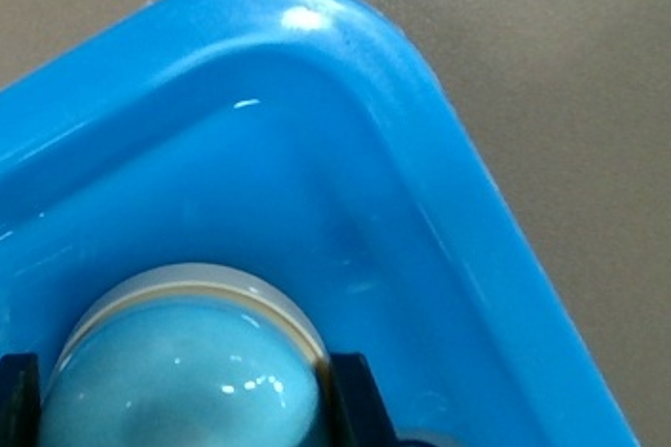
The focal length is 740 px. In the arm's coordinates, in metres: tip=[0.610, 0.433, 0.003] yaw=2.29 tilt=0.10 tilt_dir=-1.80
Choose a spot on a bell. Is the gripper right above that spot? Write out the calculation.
Bell: pixel (179, 415)
Where the gripper would land: (182, 383)
Offset right in the picture: about 0.004 m
Offset up in the picture: about 0.009 m, after correcting for the viewing angle (in raw pixels, the point is below the landing spot)
Picture right, in the arm's axes = (cos(yaw), sin(yaw)) = (cos(2.29), sin(2.29)) = (-0.659, 0.752)
Picture up, in the arm's axes = (-sin(yaw), cos(yaw)) = (-0.752, -0.659)
Move = offset right * picture right + offset up * picture up = 0.004 * (-0.659, 0.752) + 0.009 * (-0.752, -0.659) = (-0.009, -0.003) m
New position = tip + move = (0.610, 0.433) + (-0.009, -0.003) = (0.601, 0.430) m
Length of the move = sqrt((-0.009)^2 + (-0.003)^2) = 0.009 m
Lined up (within 0.02 m)? 0.009 < 0.02, so yes
